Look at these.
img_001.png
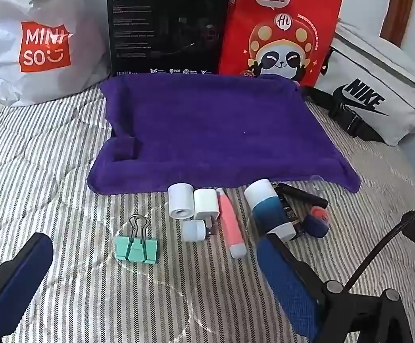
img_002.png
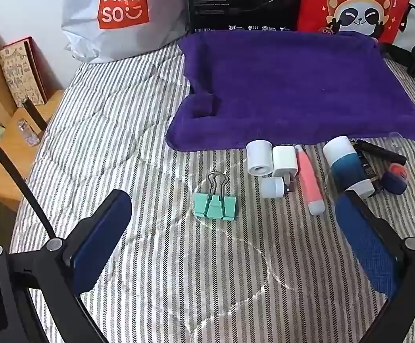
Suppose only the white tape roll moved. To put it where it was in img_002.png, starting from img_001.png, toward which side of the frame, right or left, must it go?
Right

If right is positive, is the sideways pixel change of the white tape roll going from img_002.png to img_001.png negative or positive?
Negative

